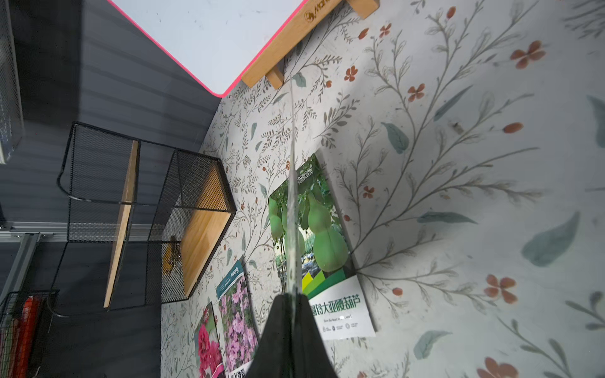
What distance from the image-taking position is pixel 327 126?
10.05 inches

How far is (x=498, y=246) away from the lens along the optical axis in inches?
5.14

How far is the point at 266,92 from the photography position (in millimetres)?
378

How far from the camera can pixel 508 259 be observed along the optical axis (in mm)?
126

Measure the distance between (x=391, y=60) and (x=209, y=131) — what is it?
0.510 meters

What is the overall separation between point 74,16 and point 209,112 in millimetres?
297

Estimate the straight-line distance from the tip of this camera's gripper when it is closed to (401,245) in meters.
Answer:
0.118

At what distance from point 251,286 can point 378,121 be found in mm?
289

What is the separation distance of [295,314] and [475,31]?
21.3 centimetres

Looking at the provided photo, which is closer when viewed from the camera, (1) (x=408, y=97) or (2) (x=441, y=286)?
(2) (x=441, y=286)

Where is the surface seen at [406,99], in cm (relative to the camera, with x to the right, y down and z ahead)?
(10.0, -7.1, 18.7)

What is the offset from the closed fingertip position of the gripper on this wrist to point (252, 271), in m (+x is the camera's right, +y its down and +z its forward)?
(-0.065, 0.078, 0.244)

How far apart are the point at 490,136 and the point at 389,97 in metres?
0.085

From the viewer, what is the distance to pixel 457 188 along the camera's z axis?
15.0cm

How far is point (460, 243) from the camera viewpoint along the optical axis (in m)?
0.145

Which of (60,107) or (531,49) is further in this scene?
(60,107)

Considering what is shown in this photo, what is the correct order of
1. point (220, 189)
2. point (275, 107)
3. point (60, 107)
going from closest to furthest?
point (275, 107)
point (220, 189)
point (60, 107)

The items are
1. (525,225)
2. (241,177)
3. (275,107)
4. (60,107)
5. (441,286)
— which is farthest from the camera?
(60,107)

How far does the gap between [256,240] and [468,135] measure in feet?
0.955

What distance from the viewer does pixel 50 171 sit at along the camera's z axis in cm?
58.9

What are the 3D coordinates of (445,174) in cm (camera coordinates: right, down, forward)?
(11.3, -0.7, 15.6)

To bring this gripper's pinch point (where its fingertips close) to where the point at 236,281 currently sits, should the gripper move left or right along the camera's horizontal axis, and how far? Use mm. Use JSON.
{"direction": "left", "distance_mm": 95}

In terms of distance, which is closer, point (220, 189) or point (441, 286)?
point (441, 286)

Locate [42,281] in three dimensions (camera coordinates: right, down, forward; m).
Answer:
(-0.782, 0.280, 0.659)

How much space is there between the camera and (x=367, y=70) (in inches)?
8.74

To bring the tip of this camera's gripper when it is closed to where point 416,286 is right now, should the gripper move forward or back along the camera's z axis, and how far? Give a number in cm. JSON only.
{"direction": "forward", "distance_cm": 6.6}

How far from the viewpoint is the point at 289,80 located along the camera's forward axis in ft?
1.083
